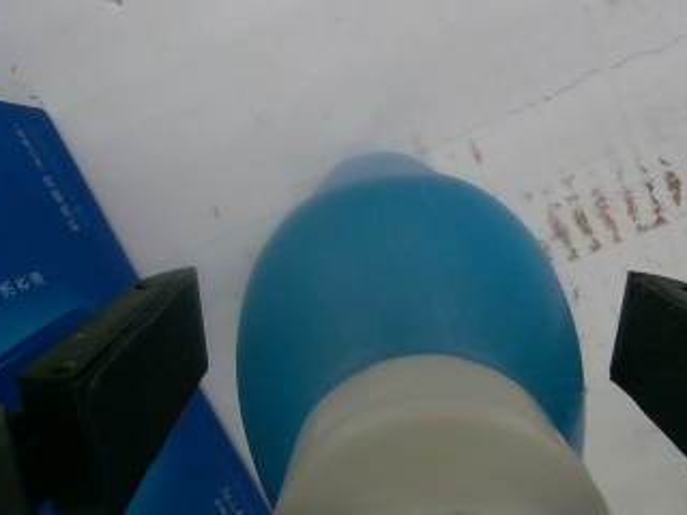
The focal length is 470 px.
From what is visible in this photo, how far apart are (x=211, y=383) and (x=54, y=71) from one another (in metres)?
0.165

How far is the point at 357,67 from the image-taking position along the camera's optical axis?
0.688ft

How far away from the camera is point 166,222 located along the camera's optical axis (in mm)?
228

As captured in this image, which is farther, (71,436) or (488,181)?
(488,181)

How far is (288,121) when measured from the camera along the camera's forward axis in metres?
0.216

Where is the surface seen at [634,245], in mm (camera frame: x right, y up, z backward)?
(144, 6, -224)

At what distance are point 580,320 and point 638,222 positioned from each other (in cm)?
5.6

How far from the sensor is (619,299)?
23.4cm

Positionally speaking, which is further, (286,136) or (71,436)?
(286,136)

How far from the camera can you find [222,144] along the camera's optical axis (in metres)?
0.219

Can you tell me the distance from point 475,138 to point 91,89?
0.583 feet

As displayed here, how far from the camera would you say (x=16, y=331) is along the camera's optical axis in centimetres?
15.4

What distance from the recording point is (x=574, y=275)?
0.229 m

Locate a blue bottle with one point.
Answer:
(411, 290)

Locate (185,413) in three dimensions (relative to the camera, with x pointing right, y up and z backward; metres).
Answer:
(-0.075, -0.075, -0.225)

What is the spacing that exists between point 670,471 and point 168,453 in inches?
10.78

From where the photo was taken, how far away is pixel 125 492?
7.2 cm

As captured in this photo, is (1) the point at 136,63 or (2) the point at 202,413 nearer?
(1) the point at 136,63
